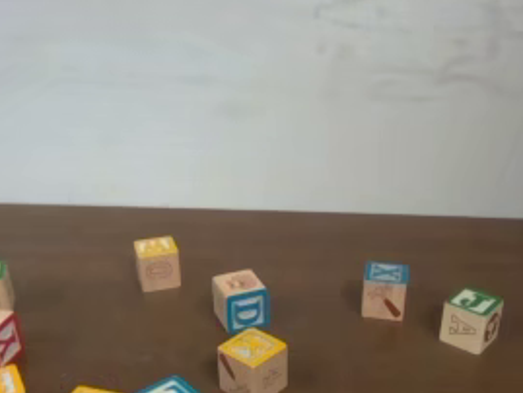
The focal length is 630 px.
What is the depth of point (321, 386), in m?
0.396
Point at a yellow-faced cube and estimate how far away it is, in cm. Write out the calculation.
Pixel: (251, 353)
Endpoints: (218, 367), (286, 367)
Size in pixels = 286 - 218 = 68 px
Physical size: about 4.1 cm
Depth = focal length * physical size / size in pixels = 630 * 4.1 / 68 = 38.0 cm
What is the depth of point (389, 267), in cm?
47.2
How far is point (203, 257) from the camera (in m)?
0.549
